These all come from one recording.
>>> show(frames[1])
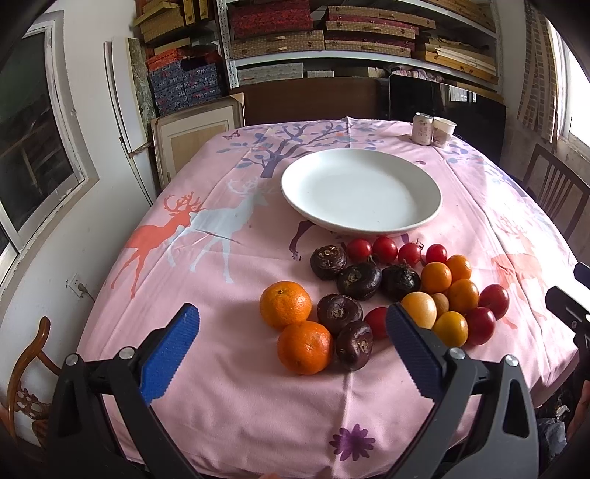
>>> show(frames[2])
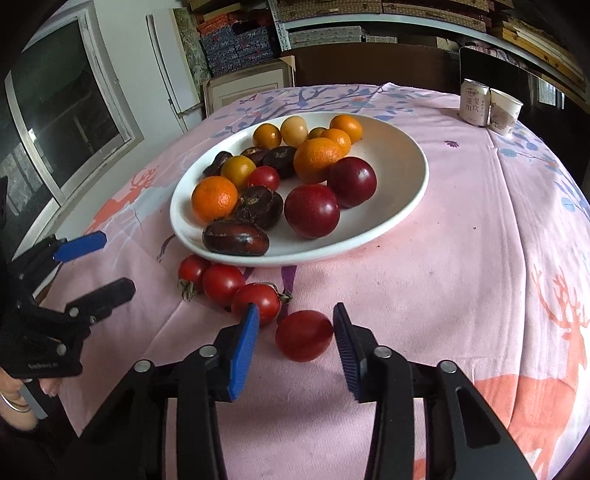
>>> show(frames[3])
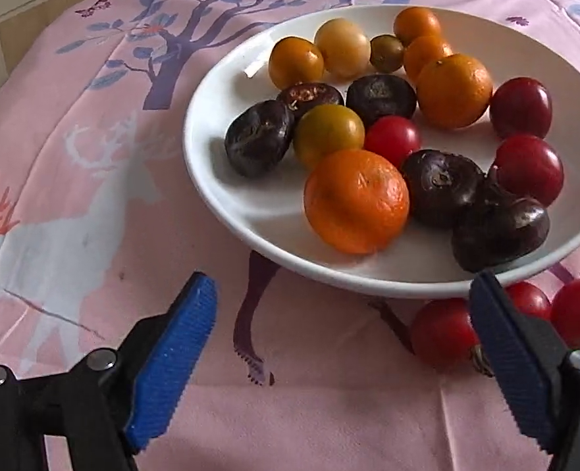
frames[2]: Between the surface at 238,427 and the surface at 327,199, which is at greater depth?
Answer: surface at 327,199
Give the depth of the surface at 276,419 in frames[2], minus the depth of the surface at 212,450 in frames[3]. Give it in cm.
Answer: -4.3
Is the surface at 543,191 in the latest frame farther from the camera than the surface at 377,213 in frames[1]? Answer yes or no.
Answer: No.
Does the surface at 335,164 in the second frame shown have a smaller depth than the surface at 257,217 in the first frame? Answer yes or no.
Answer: Yes.
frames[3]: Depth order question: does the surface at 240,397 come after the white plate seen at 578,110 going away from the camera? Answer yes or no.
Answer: No.
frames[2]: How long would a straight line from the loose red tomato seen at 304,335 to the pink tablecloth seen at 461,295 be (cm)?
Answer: 11.0
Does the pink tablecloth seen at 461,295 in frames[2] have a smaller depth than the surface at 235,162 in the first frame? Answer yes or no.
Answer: Yes.
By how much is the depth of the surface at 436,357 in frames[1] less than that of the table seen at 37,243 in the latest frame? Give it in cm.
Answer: 15.8
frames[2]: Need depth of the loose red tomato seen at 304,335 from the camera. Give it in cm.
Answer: 11.2
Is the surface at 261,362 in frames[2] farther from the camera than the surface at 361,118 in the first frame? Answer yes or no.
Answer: No.
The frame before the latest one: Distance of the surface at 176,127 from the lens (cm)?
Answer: 115.8
